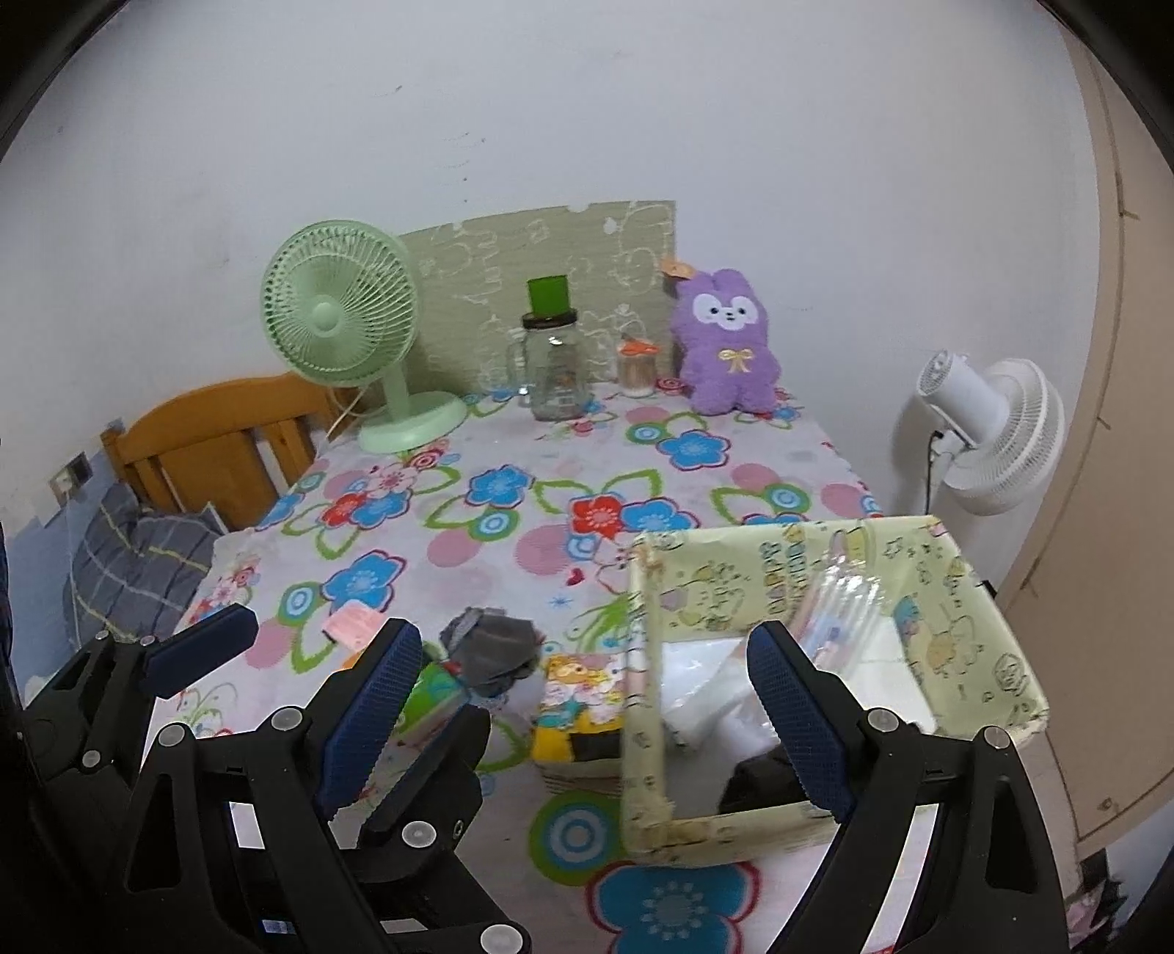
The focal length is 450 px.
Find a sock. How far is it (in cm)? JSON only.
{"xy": [487, 649], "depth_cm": 26.5}
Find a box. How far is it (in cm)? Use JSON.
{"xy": [954, 587], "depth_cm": 18.6}
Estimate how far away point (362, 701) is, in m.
0.08
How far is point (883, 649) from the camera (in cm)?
22.4
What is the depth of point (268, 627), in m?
0.33
